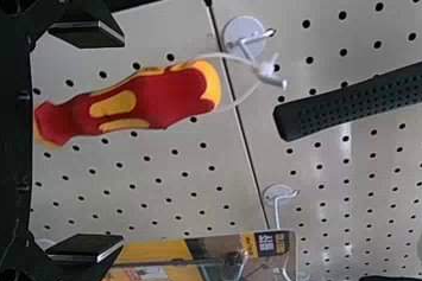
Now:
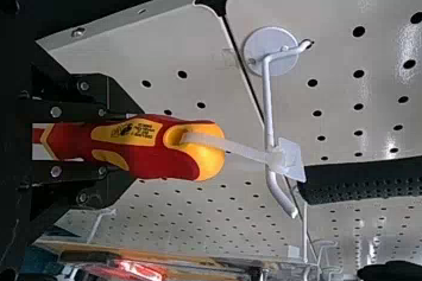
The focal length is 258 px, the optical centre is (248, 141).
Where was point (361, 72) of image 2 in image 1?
[311, 59]
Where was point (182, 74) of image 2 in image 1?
[170, 56]
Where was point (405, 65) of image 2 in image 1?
[341, 53]
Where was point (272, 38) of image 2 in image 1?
[246, 26]
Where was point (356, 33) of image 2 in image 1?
[304, 25]
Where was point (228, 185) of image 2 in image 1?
[199, 192]
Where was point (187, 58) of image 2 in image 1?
[176, 41]
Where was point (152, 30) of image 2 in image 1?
[152, 14]
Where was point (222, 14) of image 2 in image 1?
[209, 4]
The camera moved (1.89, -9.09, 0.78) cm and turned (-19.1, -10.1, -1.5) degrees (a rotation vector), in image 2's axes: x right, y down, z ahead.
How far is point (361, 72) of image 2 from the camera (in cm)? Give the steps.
Same point in image 1: (311, 59)
Lens distortion: small
Without the rotation = (311, 59) rotated by (19.1, 10.1, 1.5) degrees = (385, -60)
Parallax in y = -60 - 72 = -132 px
Pixels from centre = -60 - 141 = -201 px
Depth = (focal length * move down - pixels from centre * move ahead) / parallax = (258 * (-9.09) - (-201) * 0.78) / (-132) = (-2345.22 - (-156.78)) / (-132) = -2188.44 / (-132) = 16.6 cm
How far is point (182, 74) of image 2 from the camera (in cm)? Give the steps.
Same point in image 1: (170, 56)
Lens distortion: small
Without the rotation = (170, 56) rotated by (19.1, 10.1, 1.5) degrees = (212, -51)
Parallax in y = -51 - 74 = -125 px
Pixels from centre = -51 - 141 = -192 px
Depth = (focal length * move down - pixels from centre * move ahead) / parallax = (258 * (-9.09) - (-192) * 0.78) / (-125) = (-2345.22 - (-149.76)) / (-125) = -2195.46 / (-125) = 17.6 cm
